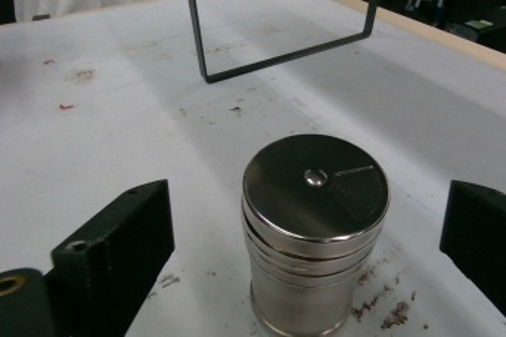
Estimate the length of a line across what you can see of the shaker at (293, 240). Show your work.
Actual size ≈ 3.5 cm
Edge pixels: (245, 240), (375, 240)
Apparent size = 375 - 245 = 130 px
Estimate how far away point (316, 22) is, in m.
0.390
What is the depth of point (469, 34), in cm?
127.1
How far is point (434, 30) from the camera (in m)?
0.419
